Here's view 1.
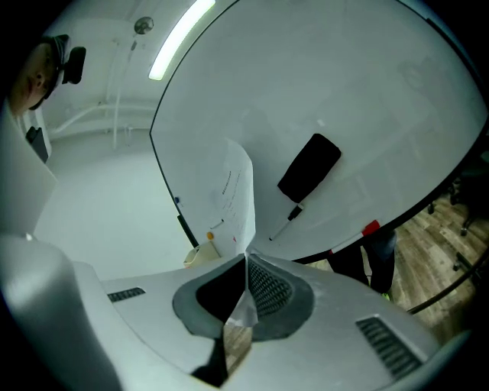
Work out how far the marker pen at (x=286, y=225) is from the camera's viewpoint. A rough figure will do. 238 mm
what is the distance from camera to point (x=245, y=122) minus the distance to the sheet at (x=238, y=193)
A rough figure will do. -49 mm
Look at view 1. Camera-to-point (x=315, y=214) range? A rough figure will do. 201 mm
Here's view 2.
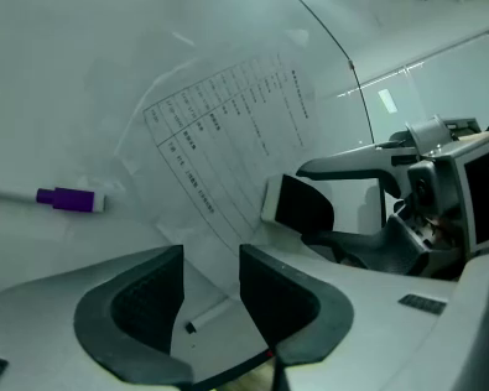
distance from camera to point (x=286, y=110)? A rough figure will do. 242 mm
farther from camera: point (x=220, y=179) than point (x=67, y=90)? yes
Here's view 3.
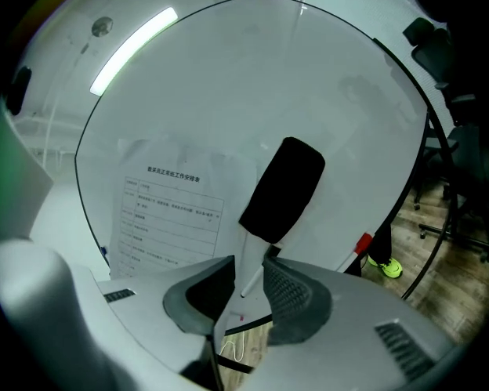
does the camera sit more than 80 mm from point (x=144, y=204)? yes
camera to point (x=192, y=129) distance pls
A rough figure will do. 148 mm
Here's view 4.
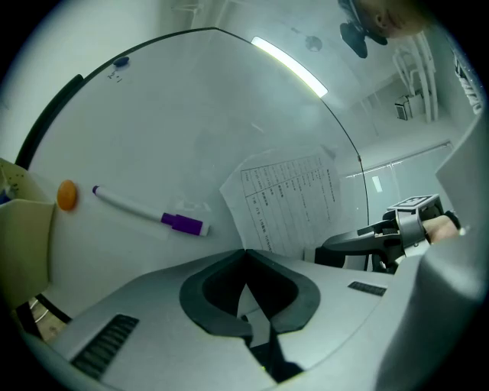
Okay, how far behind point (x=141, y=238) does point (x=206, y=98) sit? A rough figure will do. 51 mm
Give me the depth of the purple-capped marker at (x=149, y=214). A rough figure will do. 83 mm
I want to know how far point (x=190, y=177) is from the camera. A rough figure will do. 106 mm
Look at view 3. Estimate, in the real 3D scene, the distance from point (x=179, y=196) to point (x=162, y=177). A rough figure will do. 43 mm
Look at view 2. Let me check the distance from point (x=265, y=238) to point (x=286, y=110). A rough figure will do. 170 mm
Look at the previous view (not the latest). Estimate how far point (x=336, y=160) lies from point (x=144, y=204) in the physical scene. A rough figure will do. 303 mm
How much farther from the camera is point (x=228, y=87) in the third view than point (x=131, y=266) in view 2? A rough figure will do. 60 mm
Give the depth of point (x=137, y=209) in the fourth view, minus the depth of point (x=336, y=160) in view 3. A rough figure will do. -55 mm
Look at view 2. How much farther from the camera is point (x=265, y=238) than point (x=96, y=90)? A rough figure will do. 114 mm
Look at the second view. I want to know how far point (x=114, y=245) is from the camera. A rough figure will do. 107 mm
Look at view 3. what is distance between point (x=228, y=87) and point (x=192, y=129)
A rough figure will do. 83 mm
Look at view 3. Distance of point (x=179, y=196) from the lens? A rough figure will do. 160 mm
